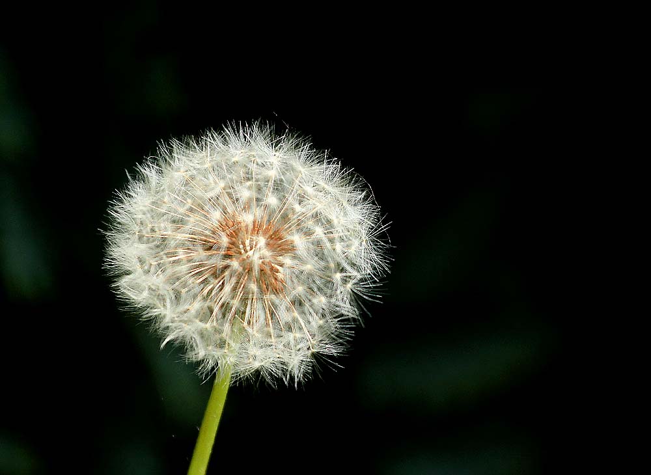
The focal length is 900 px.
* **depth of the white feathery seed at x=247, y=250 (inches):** 5.4
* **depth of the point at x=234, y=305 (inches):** 5.4
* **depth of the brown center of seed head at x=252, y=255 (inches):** 5.4
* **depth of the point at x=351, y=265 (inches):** 5.7
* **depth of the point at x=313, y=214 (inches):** 5.7
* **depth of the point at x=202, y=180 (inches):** 5.7
